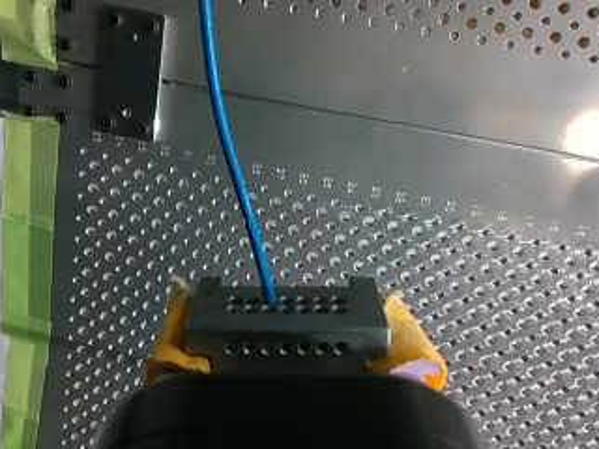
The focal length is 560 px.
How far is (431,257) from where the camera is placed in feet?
1.536

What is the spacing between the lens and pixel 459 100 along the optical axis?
0.435 meters

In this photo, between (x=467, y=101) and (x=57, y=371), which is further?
(x=57, y=371)

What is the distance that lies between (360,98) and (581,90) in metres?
0.159

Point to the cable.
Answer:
[238,178]

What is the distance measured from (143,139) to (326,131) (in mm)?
152

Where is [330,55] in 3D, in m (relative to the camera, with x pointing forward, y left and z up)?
(0.437, -0.023, 0.130)

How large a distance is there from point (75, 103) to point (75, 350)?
0.232 meters

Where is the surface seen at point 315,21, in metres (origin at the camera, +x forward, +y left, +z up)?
(0.433, -0.012, 0.154)

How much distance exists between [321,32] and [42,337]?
379 mm

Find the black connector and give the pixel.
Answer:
(287, 317)

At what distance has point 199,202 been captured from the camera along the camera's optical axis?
47.9 centimetres

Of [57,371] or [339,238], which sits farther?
[57,371]

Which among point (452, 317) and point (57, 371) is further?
point (57, 371)

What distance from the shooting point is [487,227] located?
1.496 feet

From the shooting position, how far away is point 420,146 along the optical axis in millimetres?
447

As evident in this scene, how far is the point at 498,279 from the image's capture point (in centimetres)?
46.5

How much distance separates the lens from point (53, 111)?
47.4 centimetres

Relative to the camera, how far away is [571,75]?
0.422m
